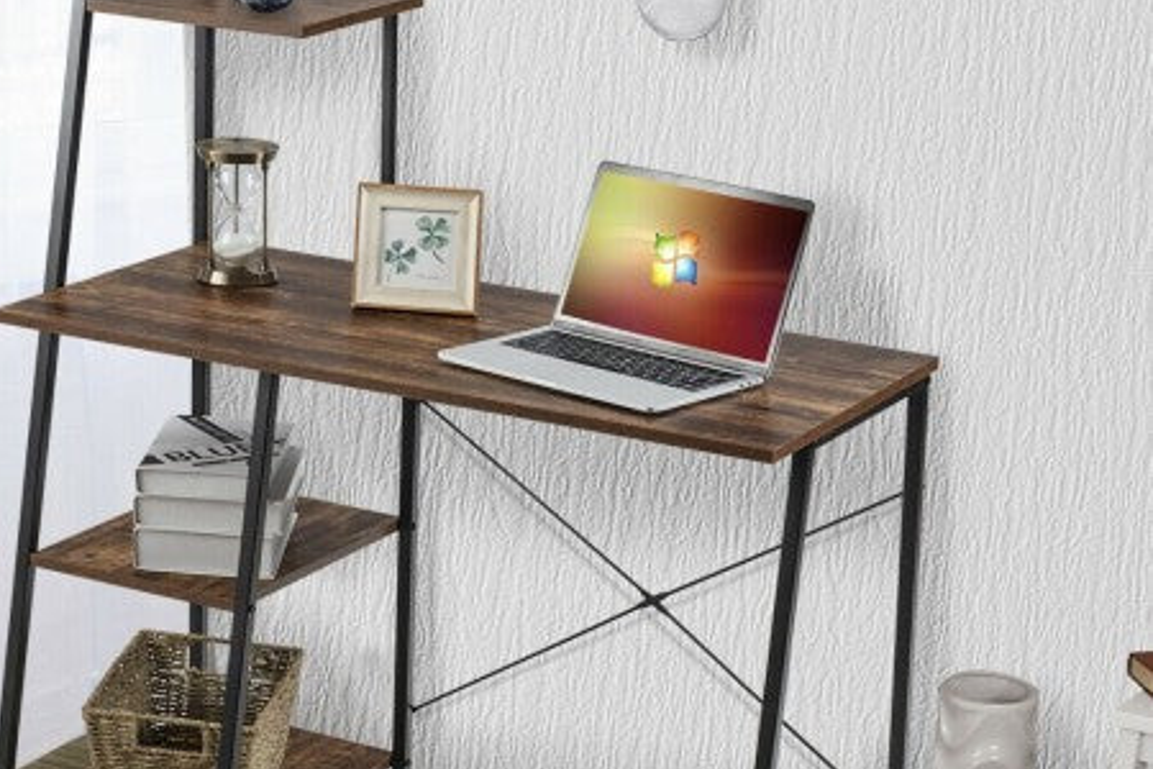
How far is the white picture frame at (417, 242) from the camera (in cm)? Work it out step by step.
Endpoints: (417, 186), (417, 313)
True size ≈ 14.4 cm
Apparent size = 313 - 186 = 127 px
Focal length ≈ 2560 px
Distance = focal length * true size / apparent size = 2560 * 14.4 / 127 = 290.3 cm
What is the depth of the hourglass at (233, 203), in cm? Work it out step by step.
Endpoints: (238, 137), (238, 287)
True size ≈ 17.4 cm
Apparent size = 287 - 137 = 150 px
Distance = focal length * true size / apparent size = 2560 * 17.4 / 150 = 297.0 cm
